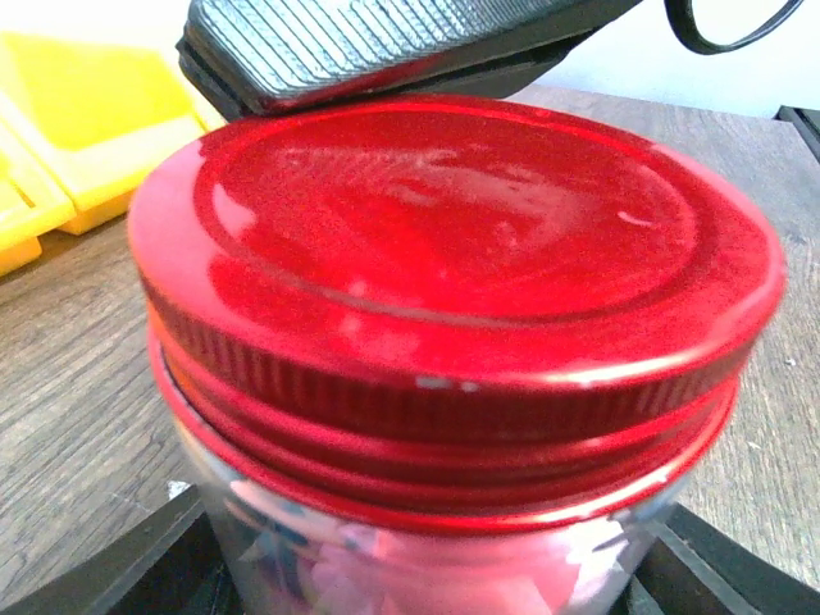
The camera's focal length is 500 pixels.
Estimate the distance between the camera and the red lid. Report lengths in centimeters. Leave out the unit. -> 4.5
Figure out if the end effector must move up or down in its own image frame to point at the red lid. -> up
